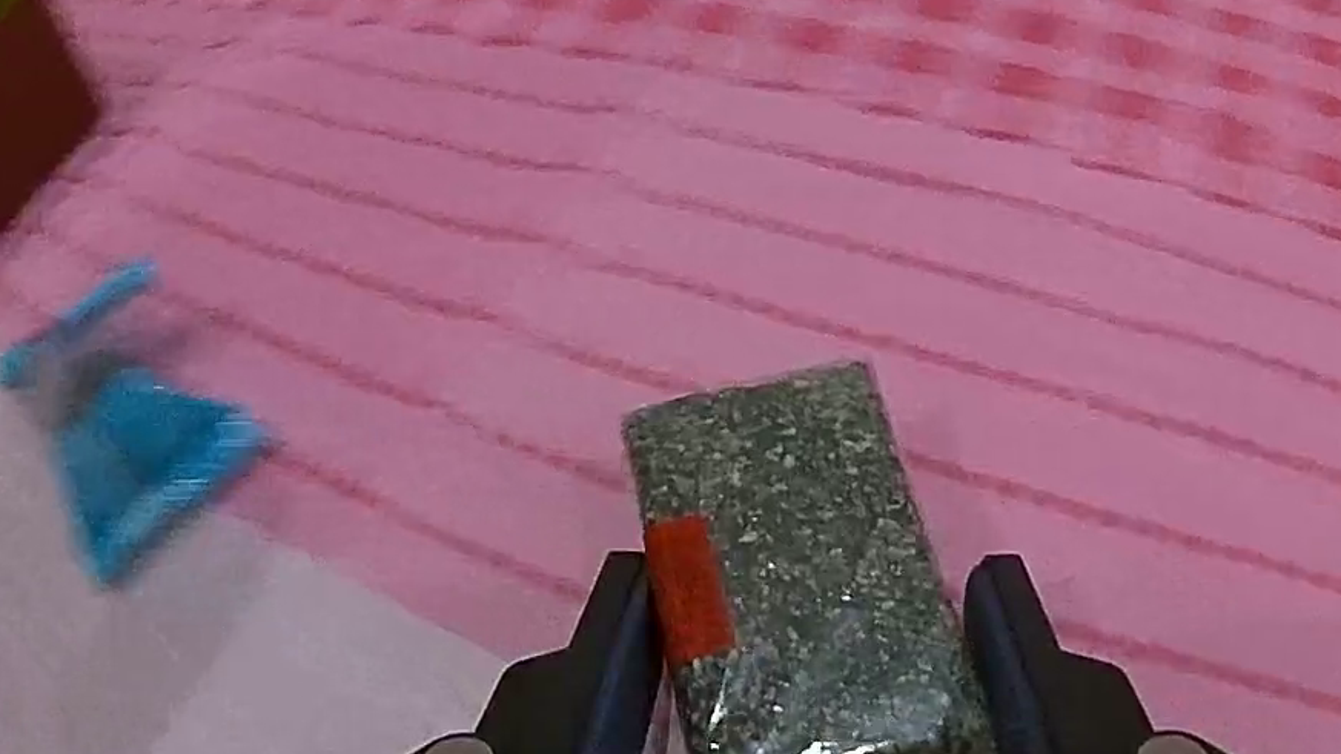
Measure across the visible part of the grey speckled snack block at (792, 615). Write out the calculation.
Physical span ~ 3.2 cm
Opposite edges: (666, 645), (942, 581)
Apparent span = sqrt((942 - 666)**2 + (645 - 581)**2) = 283 px
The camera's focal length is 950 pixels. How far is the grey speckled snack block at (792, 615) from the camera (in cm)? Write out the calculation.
Distance = focal length * physical span / apparent span = 950 * 3.2 / 283 = 10.7 cm
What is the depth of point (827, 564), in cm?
10.6
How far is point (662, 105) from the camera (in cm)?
20.6
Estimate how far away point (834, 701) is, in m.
0.095
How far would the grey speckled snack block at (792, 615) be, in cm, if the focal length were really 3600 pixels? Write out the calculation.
Distance = focal length * physical span / apparent span = 3600 * 3.2 / 283 = 40.7 cm
